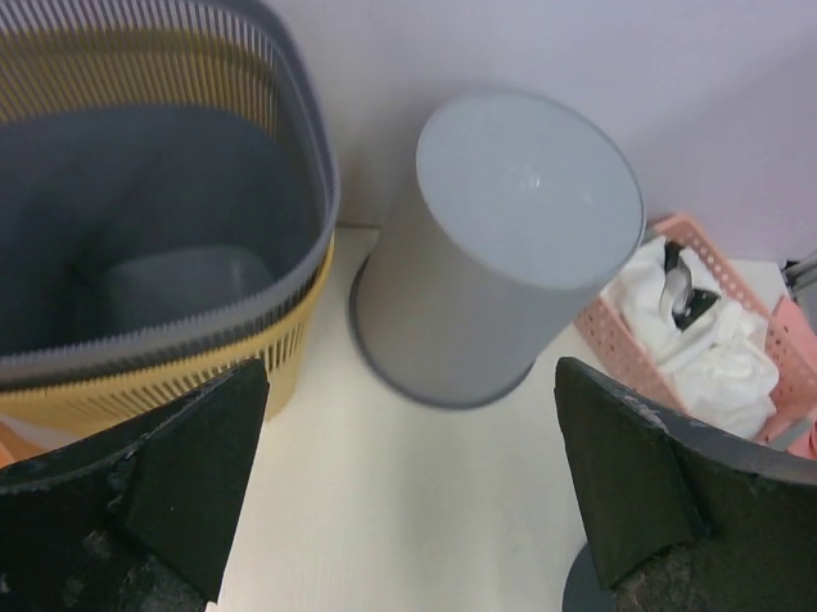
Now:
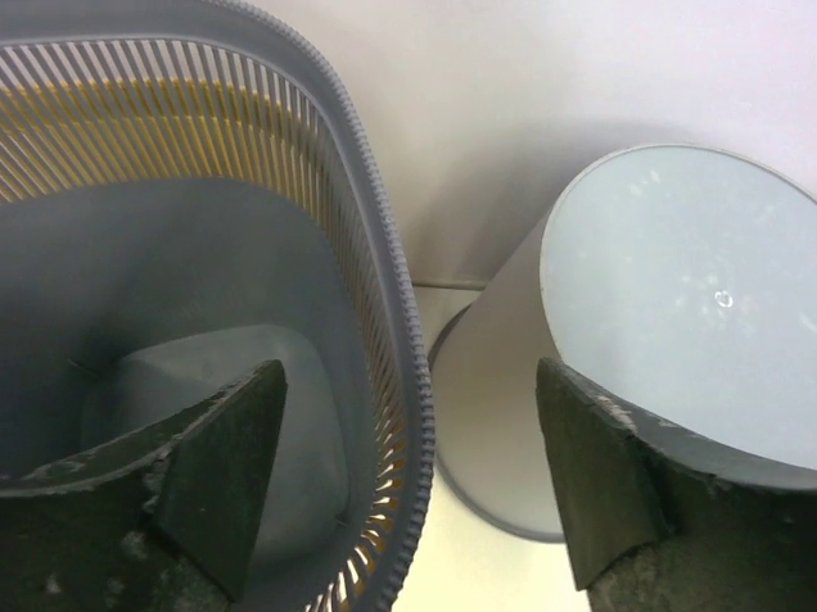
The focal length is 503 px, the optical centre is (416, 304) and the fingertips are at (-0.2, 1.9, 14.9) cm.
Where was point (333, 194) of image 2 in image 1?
[289, 120]
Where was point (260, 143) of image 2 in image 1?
[232, 77]
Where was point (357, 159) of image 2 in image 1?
[306, 89]
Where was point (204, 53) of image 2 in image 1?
[188, 6]
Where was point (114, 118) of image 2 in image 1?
[115, 53]
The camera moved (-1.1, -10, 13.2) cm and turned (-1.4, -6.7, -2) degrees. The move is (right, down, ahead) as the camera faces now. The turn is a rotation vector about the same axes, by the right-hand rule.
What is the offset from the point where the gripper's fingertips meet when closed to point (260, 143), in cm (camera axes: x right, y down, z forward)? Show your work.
Same point in image 1: (232, 77)
Lens distortion: small
Without the rotation = (232, 77) rotated by (1.4, 6.7, 2) degrees = (302, 65)
Disparity in y = 65 - 143 = -78 px
Pixels from centre = 65 - 304 = -239 px
Depth = (focal length * move down - pixels from centre * move ahead) / disparity = (503 * (-10) - (-239) * 13.2) / (-78) = (-5030 - (-3154.8)) / (-78) = -1875.2 / (-78) = 24.0 cm
Right of the camera: about -7.6 cm
Down from the camera: about -7.8 cm
Offset = (right, down, depth) - fingertips = (-7.6, -7.8, 24.0) - (-0.2, 1.9, 14.9) = (-7.4, -9.7, 9.1) cm
Would the fingertips close on that exact spot? no
